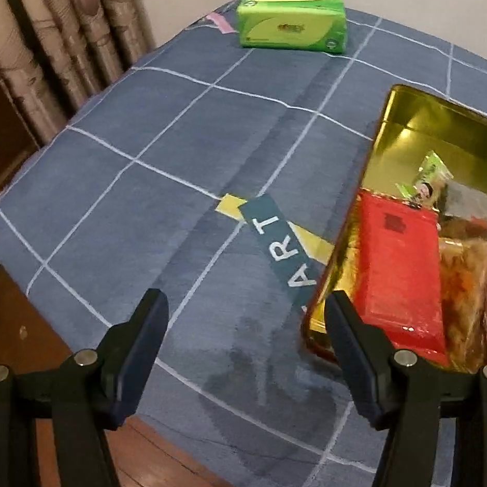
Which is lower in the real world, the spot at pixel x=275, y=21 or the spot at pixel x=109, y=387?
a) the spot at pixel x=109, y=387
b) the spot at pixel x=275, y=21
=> b)
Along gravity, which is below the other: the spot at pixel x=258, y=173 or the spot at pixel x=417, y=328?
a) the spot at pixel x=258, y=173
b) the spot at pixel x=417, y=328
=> a)
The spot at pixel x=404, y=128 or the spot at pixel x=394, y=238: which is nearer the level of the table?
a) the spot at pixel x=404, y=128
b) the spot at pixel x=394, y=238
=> a)
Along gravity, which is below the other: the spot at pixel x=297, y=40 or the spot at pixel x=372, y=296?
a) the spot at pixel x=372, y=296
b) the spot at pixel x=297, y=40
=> b)
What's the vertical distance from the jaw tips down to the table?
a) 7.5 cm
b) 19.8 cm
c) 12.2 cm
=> a)
